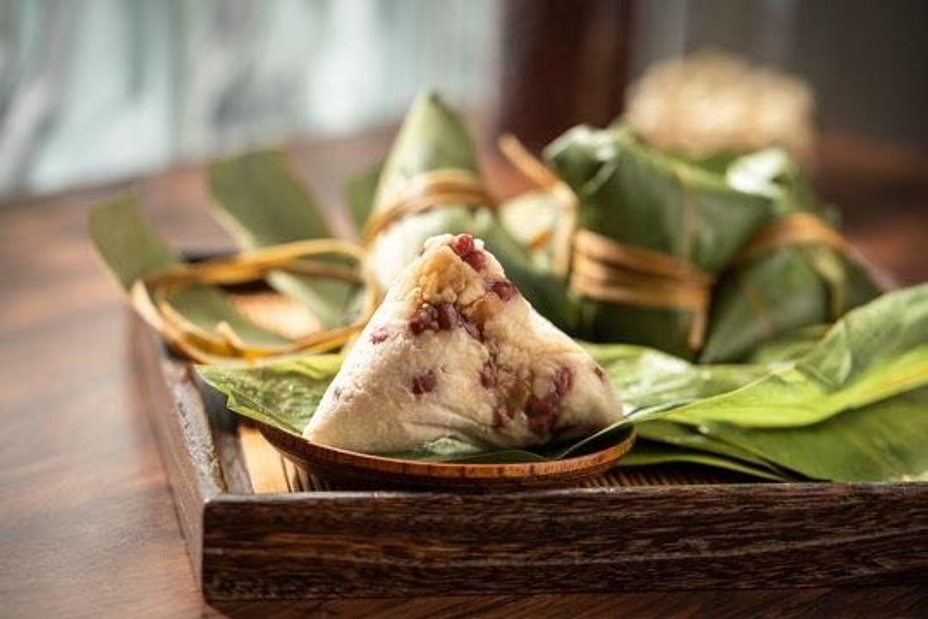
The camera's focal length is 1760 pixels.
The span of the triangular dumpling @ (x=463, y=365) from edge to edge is 0.075 m.
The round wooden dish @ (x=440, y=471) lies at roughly 0.495 m from the camera.
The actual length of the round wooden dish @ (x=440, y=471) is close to 0.102 m.
